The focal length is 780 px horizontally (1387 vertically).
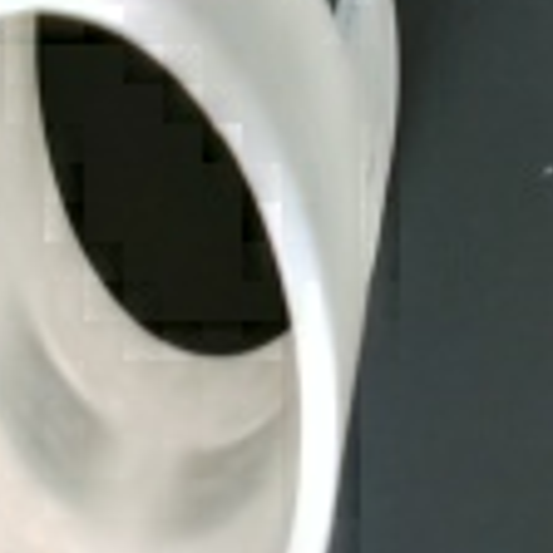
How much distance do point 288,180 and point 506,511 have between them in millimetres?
136

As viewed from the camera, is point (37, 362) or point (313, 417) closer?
point (313, 417)

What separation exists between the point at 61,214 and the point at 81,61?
21mm

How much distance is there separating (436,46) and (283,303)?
0.052 metres

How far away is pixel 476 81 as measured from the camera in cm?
18.1

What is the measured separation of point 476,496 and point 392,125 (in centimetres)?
6.2

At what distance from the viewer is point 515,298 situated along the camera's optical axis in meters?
0.190

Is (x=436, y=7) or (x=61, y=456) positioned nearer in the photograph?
(x=61, y=456)

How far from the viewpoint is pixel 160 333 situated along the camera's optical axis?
198 mm

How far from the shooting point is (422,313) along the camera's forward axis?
0.633ft

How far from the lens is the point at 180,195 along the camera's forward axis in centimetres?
19.2

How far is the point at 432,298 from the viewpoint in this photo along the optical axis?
0.192m

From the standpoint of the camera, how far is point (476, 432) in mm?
198

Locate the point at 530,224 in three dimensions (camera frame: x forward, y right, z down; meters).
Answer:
(0.186, 0.062, -0.007)

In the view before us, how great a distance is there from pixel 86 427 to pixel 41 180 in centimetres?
4.5

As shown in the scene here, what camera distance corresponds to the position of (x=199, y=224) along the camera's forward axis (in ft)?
0.631

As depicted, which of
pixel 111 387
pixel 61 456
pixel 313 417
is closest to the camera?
pixel 313 417

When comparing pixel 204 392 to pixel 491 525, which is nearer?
pixel 204 392

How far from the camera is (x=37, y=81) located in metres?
0.187

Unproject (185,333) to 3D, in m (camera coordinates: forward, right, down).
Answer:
(0.197, -0.023, 0.008)

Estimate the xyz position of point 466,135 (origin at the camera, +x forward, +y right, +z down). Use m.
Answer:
(0.184, 0.046, -0.019)

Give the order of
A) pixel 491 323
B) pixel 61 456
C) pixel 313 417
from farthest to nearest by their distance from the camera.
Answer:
pixel 491 323 > pixel 61 456 > pixel 313 417

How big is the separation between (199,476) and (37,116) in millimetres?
68
